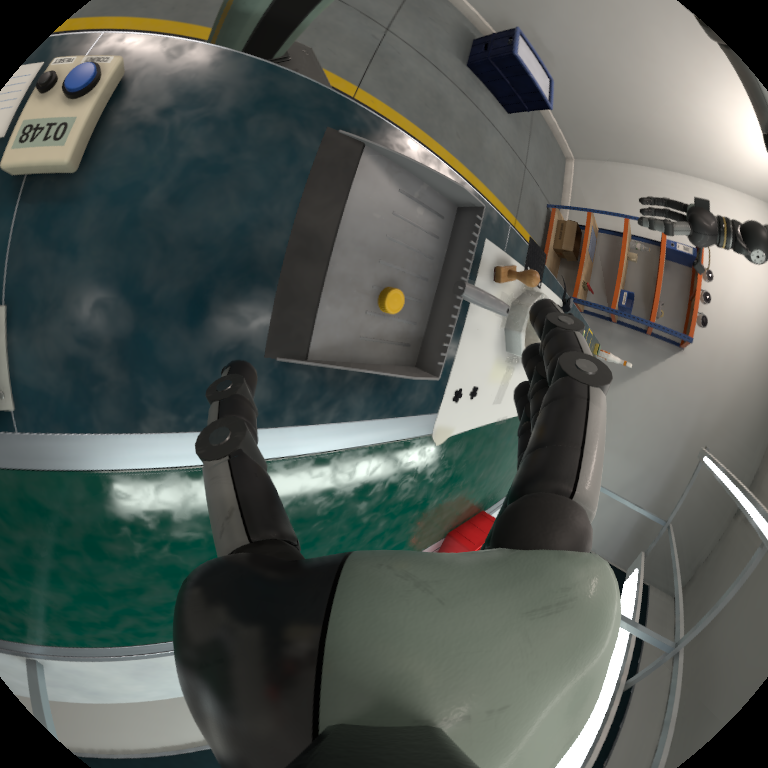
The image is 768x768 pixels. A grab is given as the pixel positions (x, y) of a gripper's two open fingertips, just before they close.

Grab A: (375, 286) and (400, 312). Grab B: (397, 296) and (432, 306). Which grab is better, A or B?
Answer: A

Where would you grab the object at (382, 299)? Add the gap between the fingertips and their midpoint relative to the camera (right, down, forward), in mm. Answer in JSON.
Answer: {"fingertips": [[383, 321], [393, 278]], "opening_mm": 52, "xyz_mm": [5, -98, 328]}

